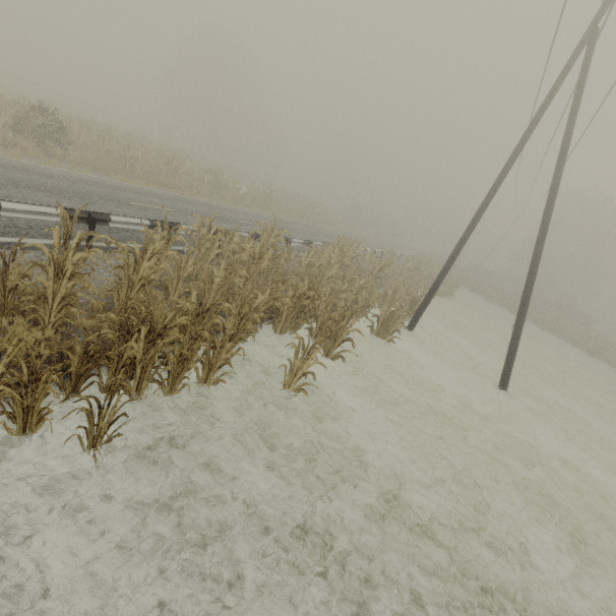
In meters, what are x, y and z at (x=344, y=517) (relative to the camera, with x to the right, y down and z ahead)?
(0.52, 3.03, 4.75)

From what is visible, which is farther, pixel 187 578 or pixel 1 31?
pixel 1 31

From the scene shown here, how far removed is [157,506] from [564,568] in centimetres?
678

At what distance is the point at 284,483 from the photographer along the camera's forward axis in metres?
4.84

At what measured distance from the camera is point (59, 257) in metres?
4.38

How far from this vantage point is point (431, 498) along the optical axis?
5.81 m

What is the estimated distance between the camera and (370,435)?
6.69 metres

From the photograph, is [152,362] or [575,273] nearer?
[152,362]

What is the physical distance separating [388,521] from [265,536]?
2.04 metres

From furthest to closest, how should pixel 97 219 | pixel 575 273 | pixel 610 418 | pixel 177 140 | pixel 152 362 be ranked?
pixel 177 140 → pixel 575 273 → pixel 610 418 → pixel 97 219 → pixel 152 362

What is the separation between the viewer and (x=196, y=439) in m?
4.88

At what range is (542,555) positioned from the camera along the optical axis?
18.7ft

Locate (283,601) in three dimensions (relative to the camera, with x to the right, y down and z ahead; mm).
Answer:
(-267, 3147, 3541)

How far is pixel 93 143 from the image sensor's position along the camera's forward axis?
19.0 meters

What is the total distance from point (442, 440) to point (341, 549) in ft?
14.0

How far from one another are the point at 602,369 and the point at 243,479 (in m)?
32.1

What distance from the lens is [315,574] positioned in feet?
12.8

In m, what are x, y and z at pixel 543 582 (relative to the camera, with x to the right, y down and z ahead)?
(3.72, 4.34, 5.17)

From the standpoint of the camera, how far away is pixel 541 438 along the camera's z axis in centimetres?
999

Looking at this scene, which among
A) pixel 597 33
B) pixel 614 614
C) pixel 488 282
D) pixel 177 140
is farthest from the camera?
pixel 177 140
